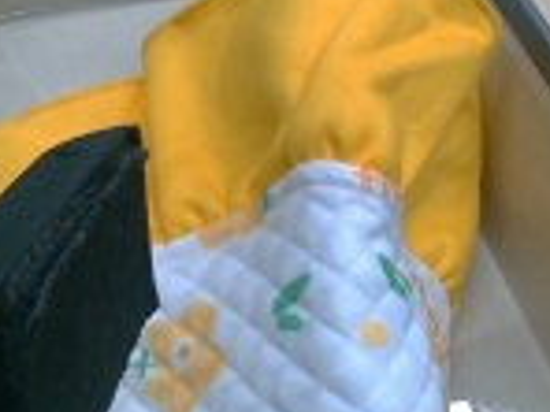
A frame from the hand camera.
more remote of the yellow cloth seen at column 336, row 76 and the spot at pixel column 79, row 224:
The yellow cloth seen at column 336, row 76.
